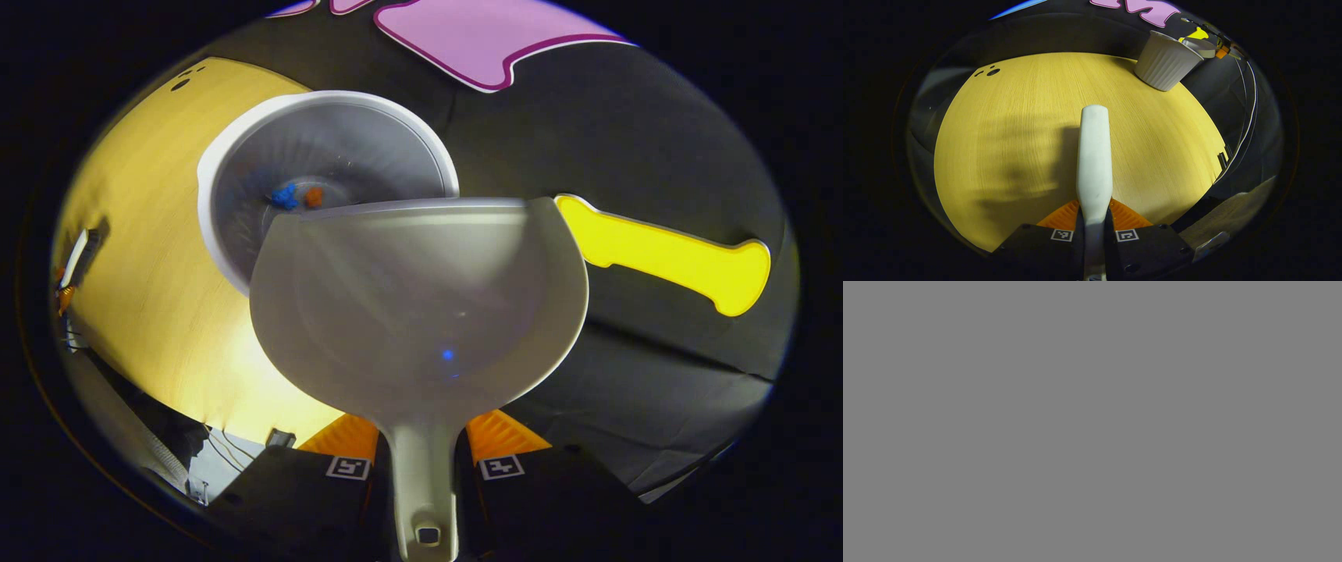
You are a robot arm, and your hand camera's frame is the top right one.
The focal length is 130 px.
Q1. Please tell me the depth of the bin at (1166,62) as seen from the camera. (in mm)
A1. I'd say 240 mm.

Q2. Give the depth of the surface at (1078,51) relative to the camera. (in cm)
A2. 37.0 cm, roughly.

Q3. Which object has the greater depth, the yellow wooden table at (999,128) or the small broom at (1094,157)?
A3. I'd go with the yellow wooden table.

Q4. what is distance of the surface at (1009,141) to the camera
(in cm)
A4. Approximately 17.8 cm.

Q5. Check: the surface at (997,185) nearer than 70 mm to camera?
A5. No.

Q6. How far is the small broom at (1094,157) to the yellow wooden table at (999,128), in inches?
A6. Approximately 7.5 in.

